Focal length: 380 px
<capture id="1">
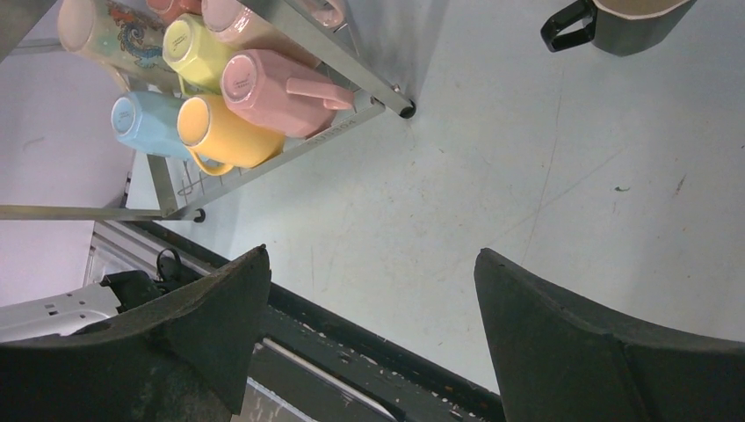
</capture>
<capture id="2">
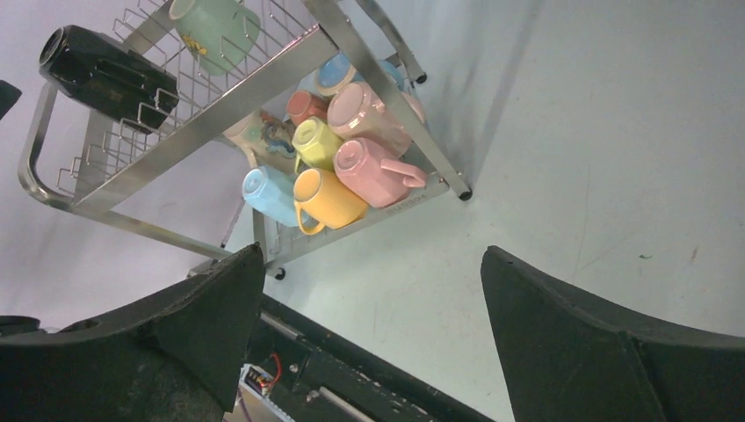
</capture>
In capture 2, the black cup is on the left.
